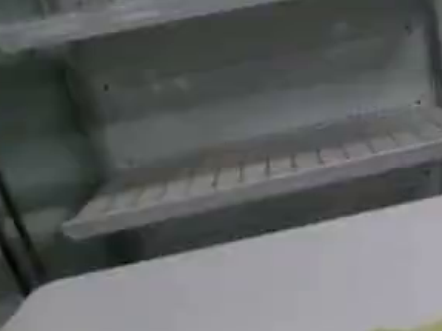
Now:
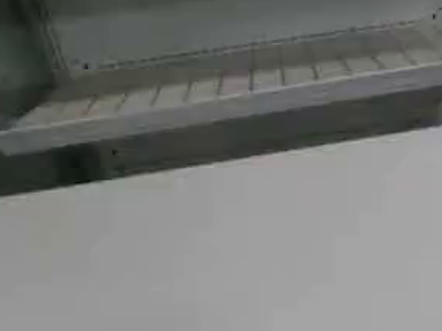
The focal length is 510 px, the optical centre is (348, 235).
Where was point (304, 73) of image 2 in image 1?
[310, 158]
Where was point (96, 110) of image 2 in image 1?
[143, 199]
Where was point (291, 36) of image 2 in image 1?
[299, 127]
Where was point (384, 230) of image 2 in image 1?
[362, 275]
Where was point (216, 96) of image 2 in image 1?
[239, 182]
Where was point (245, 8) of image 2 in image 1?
[260, 107]
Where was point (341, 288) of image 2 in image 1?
[333, 311]
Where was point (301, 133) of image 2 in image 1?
[311, 206]
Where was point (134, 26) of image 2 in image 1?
[169, 128]
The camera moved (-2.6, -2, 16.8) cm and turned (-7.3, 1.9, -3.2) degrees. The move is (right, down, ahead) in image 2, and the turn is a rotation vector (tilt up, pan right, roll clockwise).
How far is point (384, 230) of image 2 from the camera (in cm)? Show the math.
Match in image 1: (362, 275)
Lens distortion: small
Corrected for the turn = (362, 275) rotated by (7.3, -1.9, 3.2) degrees = (345, 210)
Parallax in x = 345 - 384 = -39 px
Pixels from centre = 345 - 348 = -3 px
Depth = (focal length · move right - pixels from centre · move ahead) / parallax = (510 · (-2.6) - (-3) · 16.8) / (-39) = (-1326 - (-50.4)) / (-39) = -1275.6 / (-39) = 32.7 cm
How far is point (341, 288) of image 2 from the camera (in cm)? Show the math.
Match in image 1: (333, 311)
Lens distortion: small
Corrected for the turn = (333, 311) rotated by (7.3, -1.9, 3.2) degrees = (314, 244)
Parallax in y = 244 - 288 = -44 px
Pixels from centre = 244 - 235 = 9 px
Depth = (focal length · move down - pixels from centre · move ahead) / parallax = (510 · (-2) - 9 · 16.8) / (-44) = (-1020 - 151.2) / (-44) = -1171.2 / (-44) = 26.6 cm
